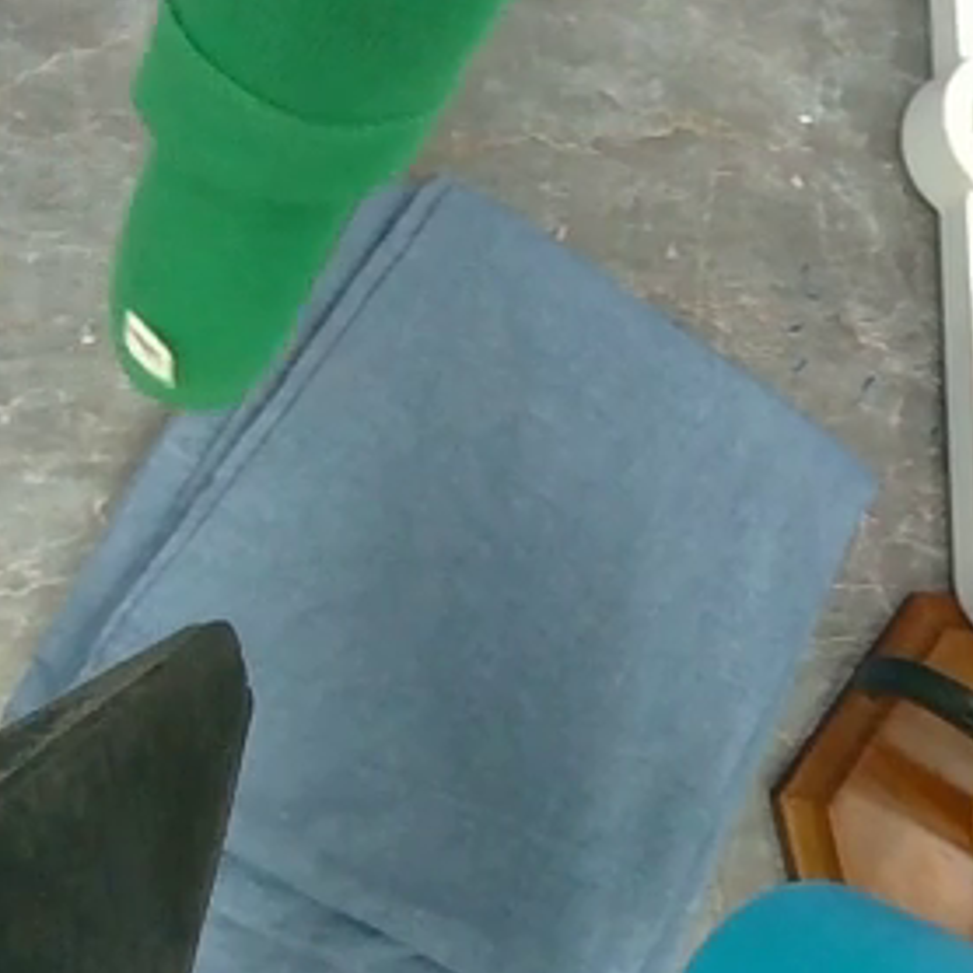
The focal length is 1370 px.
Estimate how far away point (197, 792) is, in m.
0.132
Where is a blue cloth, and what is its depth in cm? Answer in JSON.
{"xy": [519, 544], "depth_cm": 41.6}
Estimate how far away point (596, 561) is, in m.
0.423
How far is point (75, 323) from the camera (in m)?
0.390
